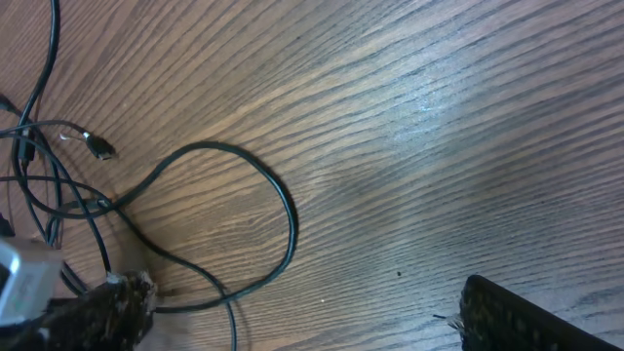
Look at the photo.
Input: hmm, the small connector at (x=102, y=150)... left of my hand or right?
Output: left
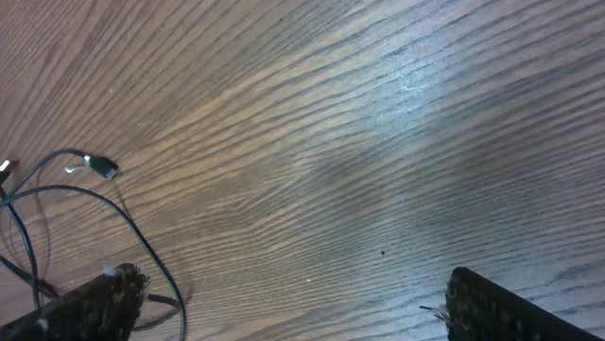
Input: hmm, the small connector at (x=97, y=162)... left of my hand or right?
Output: left
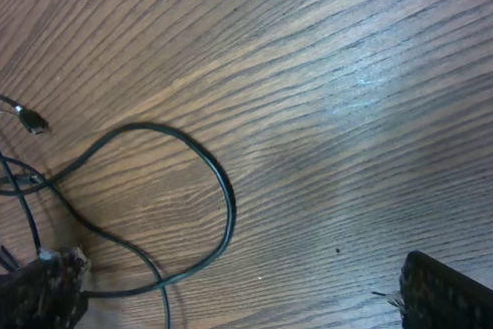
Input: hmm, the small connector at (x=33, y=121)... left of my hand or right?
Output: left
